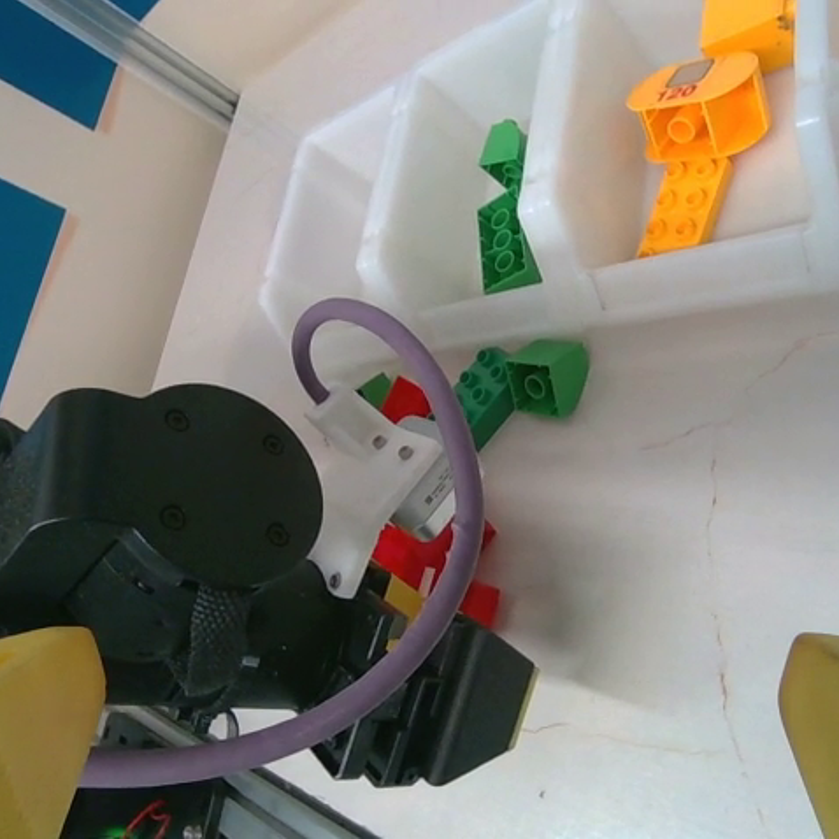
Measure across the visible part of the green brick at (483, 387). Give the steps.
Actual size: about 5.0 cm
Edges: (479, 352), (489, 440)
Size in pixels = sqrt((489 - 479)^2 + (440 - 352)^2) = 89 px
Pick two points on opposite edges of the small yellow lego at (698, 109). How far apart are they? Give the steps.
Actual size: about 4.5 cm
Edges: (689, 62), (708, 156)
Size in pixels = sqrt((708 - 689)^2 + (156 - 62)^2) = 96 px
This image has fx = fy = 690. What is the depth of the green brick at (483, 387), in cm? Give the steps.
Depth = focal length * actual size / size in pixels = 690 * 5.0 / 89 = 38.8 cm
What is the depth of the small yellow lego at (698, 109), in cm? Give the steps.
Depth = focal length * actual size / size in pixels = 690 * 4.5 / 96 = 32.3 cm
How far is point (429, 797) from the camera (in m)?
0.355
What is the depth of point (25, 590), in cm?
16.2
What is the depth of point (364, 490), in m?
0.235
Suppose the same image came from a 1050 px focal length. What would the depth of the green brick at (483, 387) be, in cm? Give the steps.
Depth = focal length * actual size / size in pixels = 1050 * 5.0 / 89 = 59.0 cm
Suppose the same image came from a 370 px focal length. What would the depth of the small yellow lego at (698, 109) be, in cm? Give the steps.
Depth = focal length * actual size / size in pixels = 370 * 4.5 / 96 = 17.3 cm
